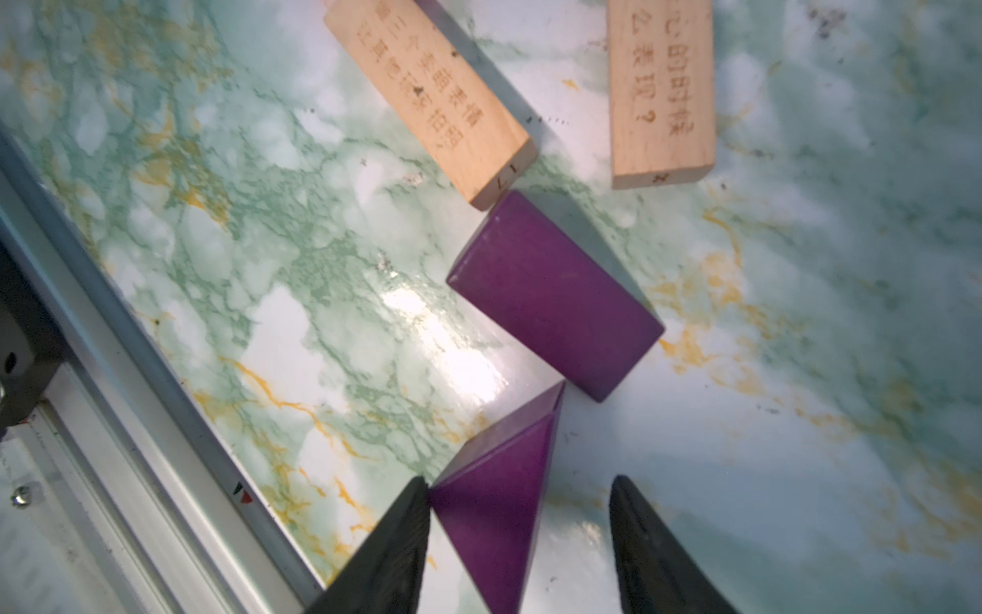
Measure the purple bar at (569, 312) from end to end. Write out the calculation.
Physical size ≈ 5.8 cm
Endpoints: (476, 232), (632, 367)
Apparent size = √((632 - 476)² + (367 - 232)²) = 206 px
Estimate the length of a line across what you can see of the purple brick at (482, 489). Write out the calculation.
Physical size ≈ 2.8 cm
Endpoints: (436, 480), (543, 501)
Apparent size = √((543 - 436)² + (501 - 480)²) = 109 px
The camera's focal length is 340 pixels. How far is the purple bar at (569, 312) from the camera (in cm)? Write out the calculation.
Distance = focal length · physical size / apparent size = 340 · 5.8 / 206 = 9.6 cm
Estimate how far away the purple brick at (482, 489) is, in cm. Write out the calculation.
Distance = focal length · physical size / apparent size = 340 · 2.8 / 109 = 8.7 cm
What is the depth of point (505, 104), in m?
0.110
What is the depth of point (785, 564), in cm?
9.7
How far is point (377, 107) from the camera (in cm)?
12.1
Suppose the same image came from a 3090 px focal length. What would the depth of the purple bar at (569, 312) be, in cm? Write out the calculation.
Distance = focal length · physical size / apparent size = 3090 · 5.8 / 206 = 87.0 cm
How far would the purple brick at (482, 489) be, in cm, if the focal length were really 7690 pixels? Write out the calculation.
Distance = focal length · physical size / apparent size = 7690 · 2.8 / 109 = 197.5 cm
